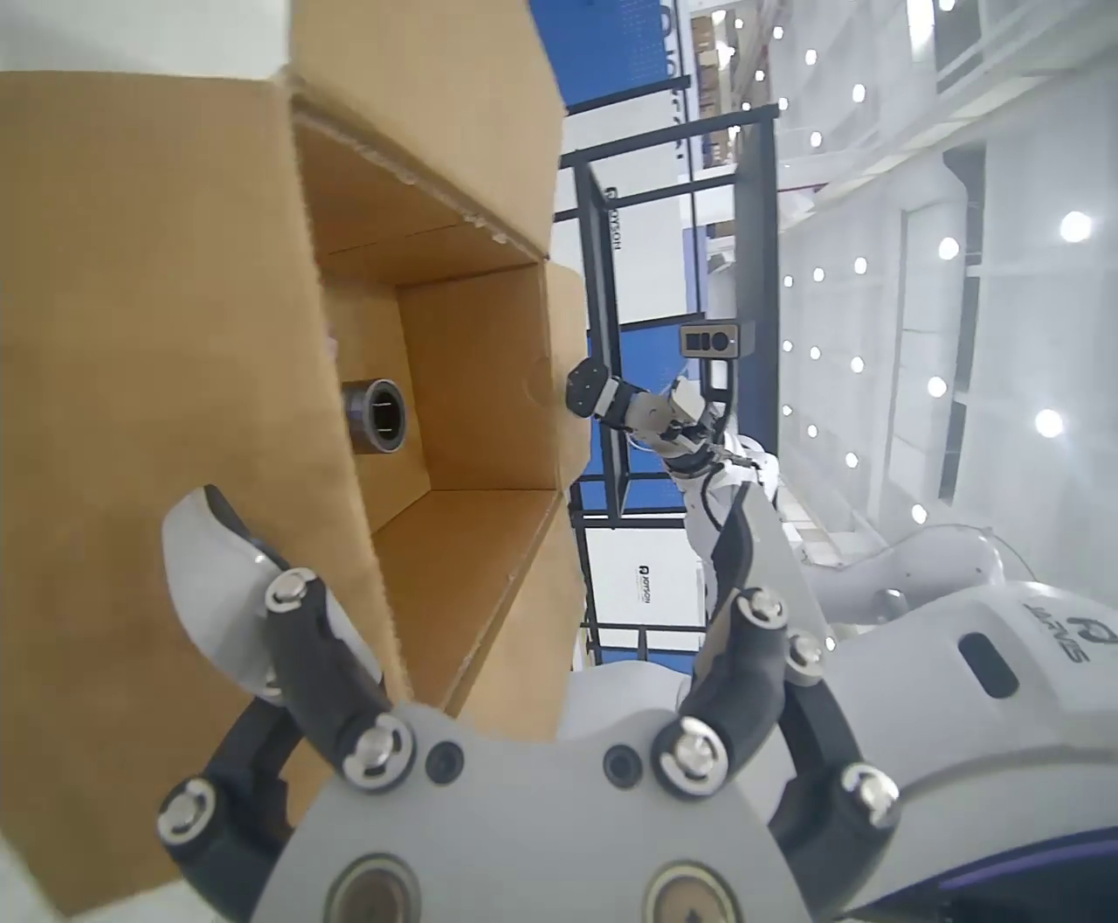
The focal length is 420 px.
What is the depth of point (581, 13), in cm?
233.8
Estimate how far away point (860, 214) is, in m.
4.863
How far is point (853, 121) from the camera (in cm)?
409.8
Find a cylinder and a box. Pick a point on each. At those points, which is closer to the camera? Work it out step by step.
Cylinder: pixel (370, 431), depth ≈ 26.6 cm
Box: pixel (192, 235), depth ≈ 9.1 cm
Comparison: 9.1 < 26.6
Closer: box
